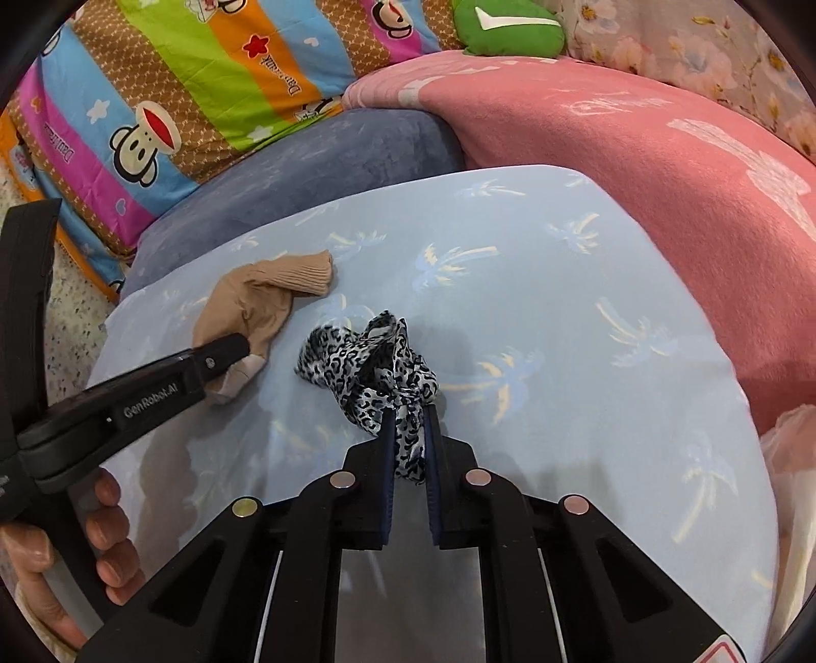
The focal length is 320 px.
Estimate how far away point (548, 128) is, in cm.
28.3
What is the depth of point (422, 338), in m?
0.164
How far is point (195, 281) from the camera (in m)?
0.287
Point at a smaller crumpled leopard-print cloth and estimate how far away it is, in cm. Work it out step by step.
Pixel: (372, 366)
Opposite edges: (351, 423), (419, 355)
Size in pixels = sqrt((419 - 351)**2 + (423 - 355)**2) = 96 px
Real size ~ 4.1 cm
Distance from the camera = focal length * real size / size in pixels = 320 * 4.1 / 96 = 13.7 cm
